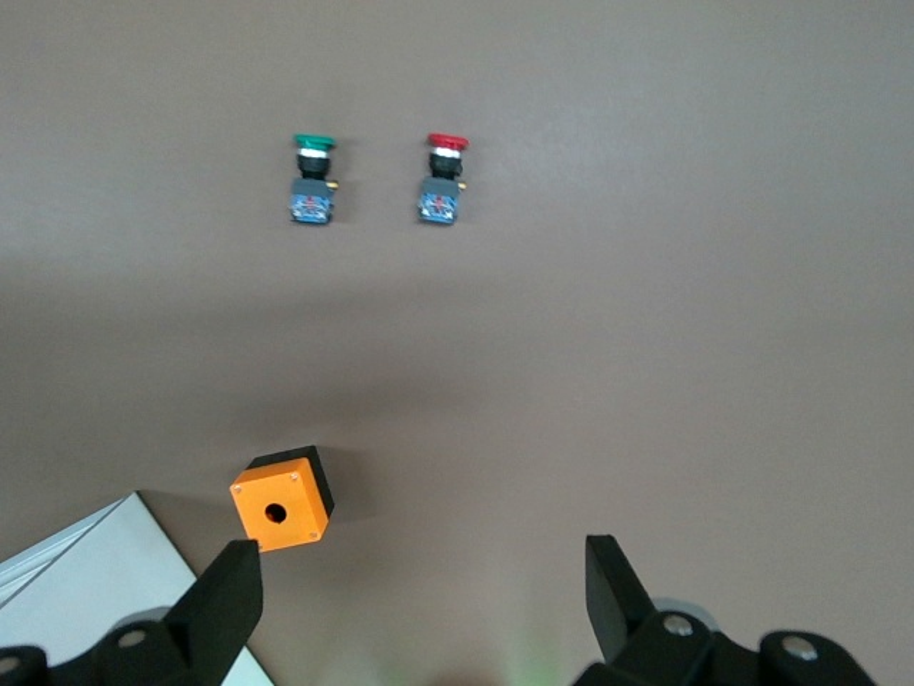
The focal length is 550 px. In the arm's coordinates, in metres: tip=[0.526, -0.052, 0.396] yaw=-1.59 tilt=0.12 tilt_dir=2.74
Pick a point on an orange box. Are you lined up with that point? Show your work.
Orange box: pixel (283, 500)
Where the gripper would land: (463, 314)
Error right in the image ≈ -0.177 m
Error up in the image ≈ -0.171 m
Image right, in the arm's axes = (cos(yaw), sin(yaw)) = (cos(-1.59), sin(-1.59)) = (-0.019, -1.000)
Image up, in the arm's axes = (-sin(yaw), cos(yaw)) = (1.000, -0.019)
Move = error right × image right + error up × image up = -0.177 × (-0.019, -1.000) + (-0.171) × (1.000, -0.019) = (-0.168, 0.180) m
Goal = tip + move = (0.526, -0.052) + (-0.168, 0.180) = (0.358, 0.128) m
Distance to move = √((-0.168)² + 0.180²) = 0.246 m
Lined up (within 0.02 m)? 0.246 ≥ 0.02, so no
